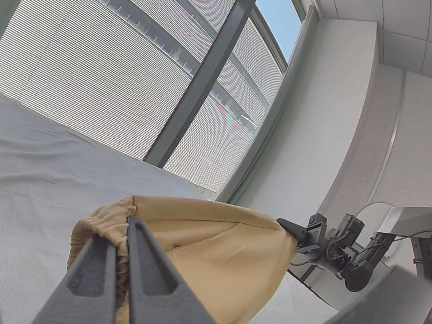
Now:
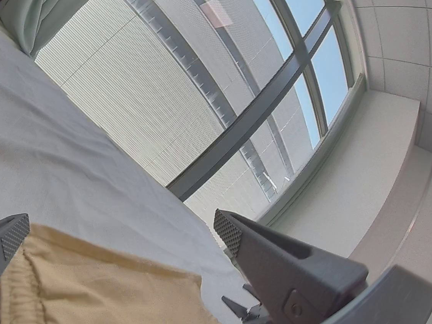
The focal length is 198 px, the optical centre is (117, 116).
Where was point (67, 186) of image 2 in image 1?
[30, 197]
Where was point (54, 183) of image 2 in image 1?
[18, 199]
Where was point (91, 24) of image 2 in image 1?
[27, 30]
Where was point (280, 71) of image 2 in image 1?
[227, 19]
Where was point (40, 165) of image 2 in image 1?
[3, 188]
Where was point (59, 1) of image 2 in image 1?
out of view
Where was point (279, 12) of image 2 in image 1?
out of view
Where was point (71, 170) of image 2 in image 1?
[32, 182]
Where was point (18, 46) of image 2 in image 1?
out of view
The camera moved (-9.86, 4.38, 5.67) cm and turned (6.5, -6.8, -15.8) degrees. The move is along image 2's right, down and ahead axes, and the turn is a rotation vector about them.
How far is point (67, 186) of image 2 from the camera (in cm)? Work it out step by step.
Match in image 1: (30, 197)
Lens distortion: too large to triangulate
Estimated depth ≈ 33.1 cm
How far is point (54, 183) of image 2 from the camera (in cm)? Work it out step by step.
Match in image 1: (18, 199)
Lens distortion: too large to triangulate
Estimated depth ≈ 30.4 cm
